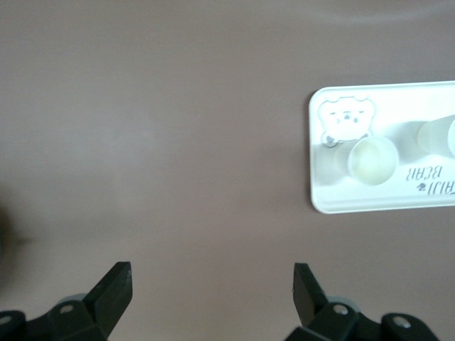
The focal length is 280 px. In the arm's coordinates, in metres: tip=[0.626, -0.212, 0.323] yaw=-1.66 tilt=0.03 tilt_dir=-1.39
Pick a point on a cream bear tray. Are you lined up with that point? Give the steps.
Cream bear tray: pixel (348, 115)
Spot straight below the gripper: (219, 193)
Offset right in the image ≈ 0.229 m
Offset up in the image ≈ 0.135 m
Image right, in the arm's axes = (cos(yaw), sin(yaw)) = (cos(-1.66), sin(-1.66)) = (-0.089, -0.996)
Image up, in the arm's axes = (-sin(yaw), cos(yaw)) = (0.996, -0.089)
Move = offset right × image right + offset up × image up = 0.229 × (-0.089, -0.996) + 0.135 × (0.996, -0.089) = (0.114, -0.240) m
Target = tip + move = (0.626, -0.212) + (0.114, -0.240) = (0.740, -0.452) m
Length of the move = √(0.114² + (-0.240)²) = 0.266 m
Lined up (within 0.02 m)? 0.266 ≥ 0.02, so no
